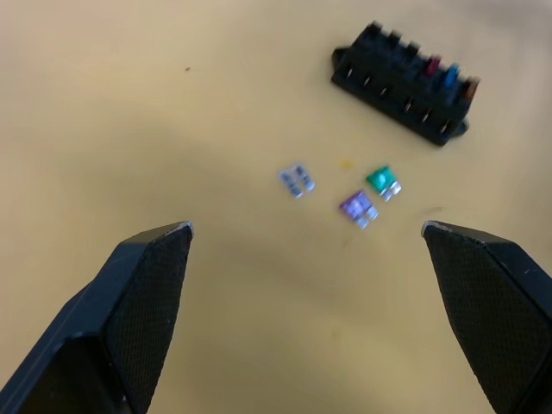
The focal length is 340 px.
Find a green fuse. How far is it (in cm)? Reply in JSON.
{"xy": [382, 178], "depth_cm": 21.4}
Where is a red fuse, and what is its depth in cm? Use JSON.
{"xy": [434, 60], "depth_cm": 23.2}
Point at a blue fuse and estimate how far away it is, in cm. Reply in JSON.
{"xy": [451, 75], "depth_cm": 22.9}
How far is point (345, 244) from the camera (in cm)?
19.1
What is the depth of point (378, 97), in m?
0.236
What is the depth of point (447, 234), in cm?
8.9
